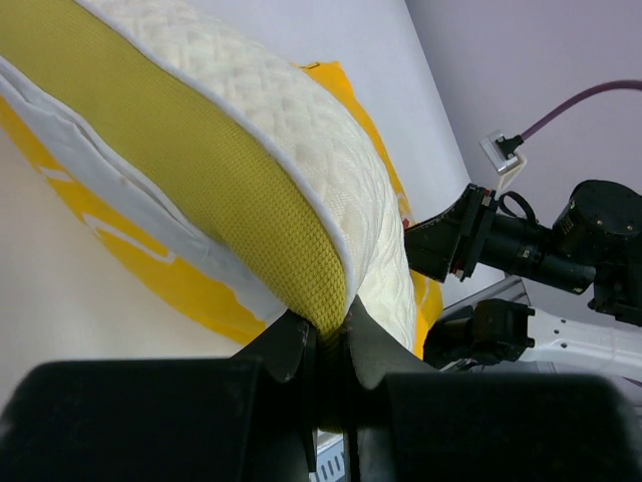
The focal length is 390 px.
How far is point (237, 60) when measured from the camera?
0.445 ft

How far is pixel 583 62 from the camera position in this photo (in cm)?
69.0

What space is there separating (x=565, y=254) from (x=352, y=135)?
0.316m

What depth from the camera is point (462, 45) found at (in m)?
0.853

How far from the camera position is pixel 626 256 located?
1.106ft

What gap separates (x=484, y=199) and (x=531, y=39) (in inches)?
22.31

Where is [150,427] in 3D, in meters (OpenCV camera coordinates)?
(-0.014, 0.015, 0.032)

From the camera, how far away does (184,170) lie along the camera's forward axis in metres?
0.118

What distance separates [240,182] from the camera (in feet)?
0.362

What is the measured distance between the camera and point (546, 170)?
770 millimetres

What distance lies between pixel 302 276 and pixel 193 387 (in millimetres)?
67

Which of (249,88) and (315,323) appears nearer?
(315,323)

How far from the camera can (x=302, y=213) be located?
0.104m

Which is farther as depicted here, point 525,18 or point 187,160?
point 525,18

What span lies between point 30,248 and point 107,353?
12.4cm

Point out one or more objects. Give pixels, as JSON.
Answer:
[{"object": "pillowcase", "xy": [150, 272]}]

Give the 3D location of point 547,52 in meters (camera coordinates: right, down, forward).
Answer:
(0.417, -0.356, 0.731)

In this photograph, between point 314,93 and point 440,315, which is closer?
point 314,93
